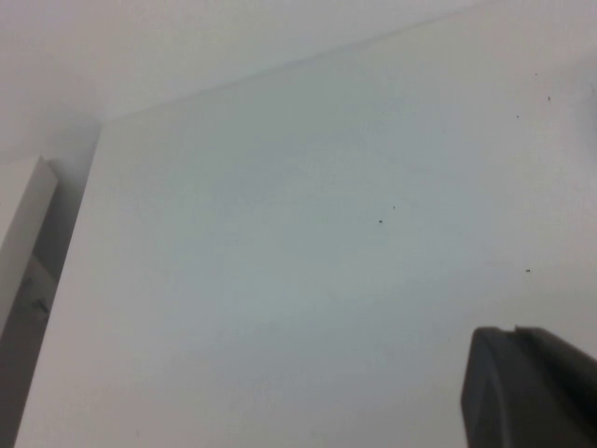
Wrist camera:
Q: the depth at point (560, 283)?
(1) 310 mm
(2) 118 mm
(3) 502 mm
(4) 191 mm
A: (1)
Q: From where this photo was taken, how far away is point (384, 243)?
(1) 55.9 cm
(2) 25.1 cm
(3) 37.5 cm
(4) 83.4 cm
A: (3)
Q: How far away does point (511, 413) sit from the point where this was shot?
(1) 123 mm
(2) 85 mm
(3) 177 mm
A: (2)
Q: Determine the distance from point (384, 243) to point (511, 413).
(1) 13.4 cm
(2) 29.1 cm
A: (2)
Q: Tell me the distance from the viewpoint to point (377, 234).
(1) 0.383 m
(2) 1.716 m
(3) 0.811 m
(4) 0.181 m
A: (1)
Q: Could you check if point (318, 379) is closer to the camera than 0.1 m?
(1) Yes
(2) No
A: (2)
